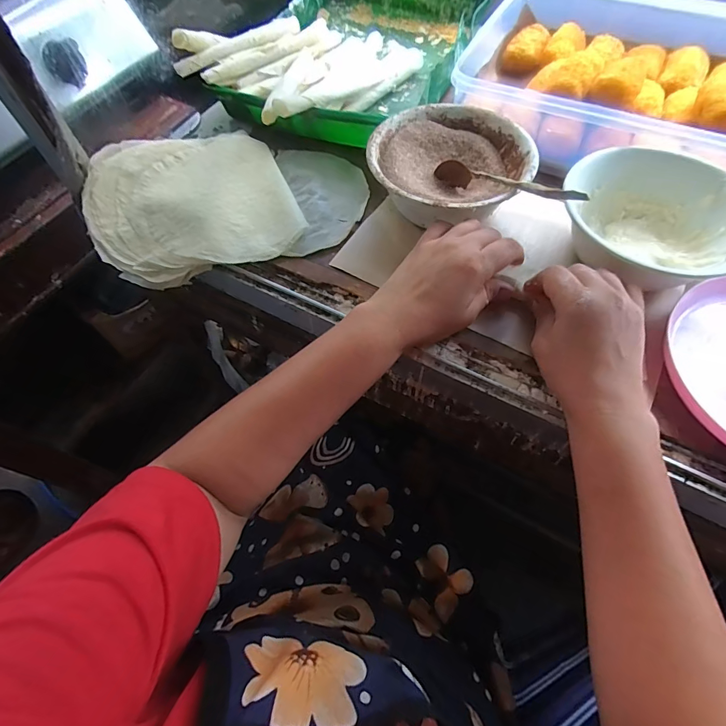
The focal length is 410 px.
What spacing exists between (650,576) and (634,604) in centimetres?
2.0

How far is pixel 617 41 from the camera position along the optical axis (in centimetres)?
51.8

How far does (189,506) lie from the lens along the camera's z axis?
0.269 m

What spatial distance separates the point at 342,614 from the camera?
34.6cm

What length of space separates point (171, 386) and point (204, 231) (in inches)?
25.86

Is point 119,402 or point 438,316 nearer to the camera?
point 438,316

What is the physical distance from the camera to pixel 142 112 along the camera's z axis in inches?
24.01

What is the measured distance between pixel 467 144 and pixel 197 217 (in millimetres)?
284

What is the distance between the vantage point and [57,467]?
2.709 feet

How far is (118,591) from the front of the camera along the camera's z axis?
20.4 centimetres

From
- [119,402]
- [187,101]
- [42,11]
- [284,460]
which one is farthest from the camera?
[119,402]

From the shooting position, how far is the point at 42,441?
0.799m

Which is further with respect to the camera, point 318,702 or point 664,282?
point 664,282

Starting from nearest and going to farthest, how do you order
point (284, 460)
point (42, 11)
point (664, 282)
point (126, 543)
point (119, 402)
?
point (126, 543), point (284, 460), point (664, 282), point (42, 11), point (119, 402)

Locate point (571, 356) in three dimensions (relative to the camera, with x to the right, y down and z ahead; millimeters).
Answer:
(149, -5, 290)

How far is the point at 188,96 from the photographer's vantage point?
2.261 feet

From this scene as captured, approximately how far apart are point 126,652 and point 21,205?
0.595m

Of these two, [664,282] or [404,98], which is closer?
[664,282]

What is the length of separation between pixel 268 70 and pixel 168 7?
0.491m

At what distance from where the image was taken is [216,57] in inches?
18.86

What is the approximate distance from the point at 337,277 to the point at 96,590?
0.949 feet

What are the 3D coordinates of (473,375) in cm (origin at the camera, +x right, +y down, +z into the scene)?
(9.2, 1.1, 33.9)

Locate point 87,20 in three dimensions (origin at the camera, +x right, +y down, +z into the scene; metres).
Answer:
(-0.370, -0.459, 0.545)
